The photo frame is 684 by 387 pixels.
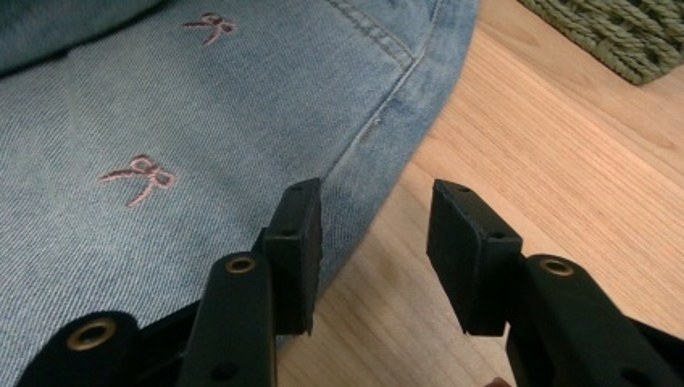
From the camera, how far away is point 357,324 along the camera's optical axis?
0.366 ft

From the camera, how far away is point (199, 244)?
11.3 centimetres

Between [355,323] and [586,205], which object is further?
[586,205]

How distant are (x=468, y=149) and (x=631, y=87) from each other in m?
0.113

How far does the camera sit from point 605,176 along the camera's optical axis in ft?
0.511

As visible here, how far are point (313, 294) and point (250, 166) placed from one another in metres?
0.061

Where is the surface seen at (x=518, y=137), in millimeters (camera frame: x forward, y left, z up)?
(156, -79, 25)

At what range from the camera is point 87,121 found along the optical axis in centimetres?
12.2

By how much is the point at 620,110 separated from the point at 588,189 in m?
0.058

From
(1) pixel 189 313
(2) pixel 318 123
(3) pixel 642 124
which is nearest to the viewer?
(1) pixel 189 313

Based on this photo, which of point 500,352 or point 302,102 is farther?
point 302,102

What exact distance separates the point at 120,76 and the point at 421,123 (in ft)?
0.394

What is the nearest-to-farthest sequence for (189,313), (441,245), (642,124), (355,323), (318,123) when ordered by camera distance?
(189,313)
(441,245)
(355,323)
(318,123)
(642,124)

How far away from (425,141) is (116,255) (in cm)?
11.8

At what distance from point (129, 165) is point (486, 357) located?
0.136 metres

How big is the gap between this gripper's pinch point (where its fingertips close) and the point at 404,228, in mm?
22

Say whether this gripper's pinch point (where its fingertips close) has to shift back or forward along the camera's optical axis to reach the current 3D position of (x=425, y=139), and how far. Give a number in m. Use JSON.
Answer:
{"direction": "forward", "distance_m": 0.034}

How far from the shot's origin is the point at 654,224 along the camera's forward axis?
0.150 m

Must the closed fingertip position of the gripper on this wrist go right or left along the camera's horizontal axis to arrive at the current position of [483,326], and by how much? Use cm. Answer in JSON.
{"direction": "right", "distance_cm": 2.2}

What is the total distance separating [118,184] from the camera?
11.6cm

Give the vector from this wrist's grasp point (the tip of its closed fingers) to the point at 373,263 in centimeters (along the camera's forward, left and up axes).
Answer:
(0.8, -0.2, -1.8)

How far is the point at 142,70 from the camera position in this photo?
13.5 centimetres

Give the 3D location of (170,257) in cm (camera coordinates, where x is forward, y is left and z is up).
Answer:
(10.9, 5.4, -2.0)

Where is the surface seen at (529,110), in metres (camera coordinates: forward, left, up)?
(0.164, -0.088, 0.039)

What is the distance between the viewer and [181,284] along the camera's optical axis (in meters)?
0.107

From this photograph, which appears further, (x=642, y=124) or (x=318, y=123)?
(x=642, y=124)

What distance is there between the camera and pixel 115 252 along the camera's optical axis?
10.7cm
